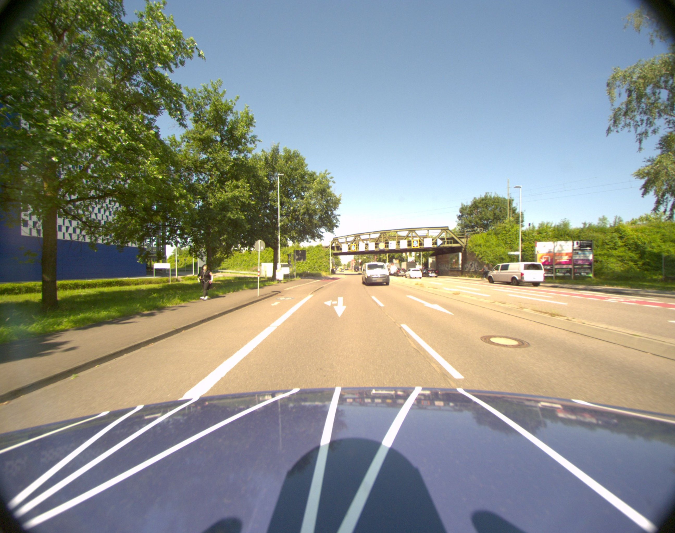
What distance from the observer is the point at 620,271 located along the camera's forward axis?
2293 centimetres

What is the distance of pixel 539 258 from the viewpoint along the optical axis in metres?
24.0

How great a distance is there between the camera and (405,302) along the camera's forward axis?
10.6 metres

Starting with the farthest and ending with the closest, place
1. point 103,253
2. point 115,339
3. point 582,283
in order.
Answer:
1. point 103,253
2. point 582,283
3. point 115,339

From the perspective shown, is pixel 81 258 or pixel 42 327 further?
pixel 81 258

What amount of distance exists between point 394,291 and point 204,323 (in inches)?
442

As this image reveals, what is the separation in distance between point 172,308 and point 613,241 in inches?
1574

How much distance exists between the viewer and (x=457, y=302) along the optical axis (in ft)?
33.1

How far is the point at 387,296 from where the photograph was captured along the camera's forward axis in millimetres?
12947

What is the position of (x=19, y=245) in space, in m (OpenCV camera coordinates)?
(-31.18, -2.31, 23.16)

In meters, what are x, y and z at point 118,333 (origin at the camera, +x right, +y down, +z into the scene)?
(-5.48, 1.60, 5.90)

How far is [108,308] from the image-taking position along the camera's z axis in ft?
32.3

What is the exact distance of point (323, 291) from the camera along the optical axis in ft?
55.3

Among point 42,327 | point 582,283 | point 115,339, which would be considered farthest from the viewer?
point 582,283

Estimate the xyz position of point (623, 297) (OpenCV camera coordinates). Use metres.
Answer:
(15.40, 1.55, 12.82)

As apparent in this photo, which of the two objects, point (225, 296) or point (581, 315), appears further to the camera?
point (225, 296)

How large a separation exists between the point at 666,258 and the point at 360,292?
100 ft

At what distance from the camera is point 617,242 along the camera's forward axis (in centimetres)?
2517

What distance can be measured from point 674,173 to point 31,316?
92.1 feet

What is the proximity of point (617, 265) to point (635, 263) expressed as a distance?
5.14 feet

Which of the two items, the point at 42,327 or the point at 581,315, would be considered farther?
the point at 581,315

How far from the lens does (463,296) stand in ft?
40.2

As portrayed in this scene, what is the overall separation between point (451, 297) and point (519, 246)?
27771 millimetres
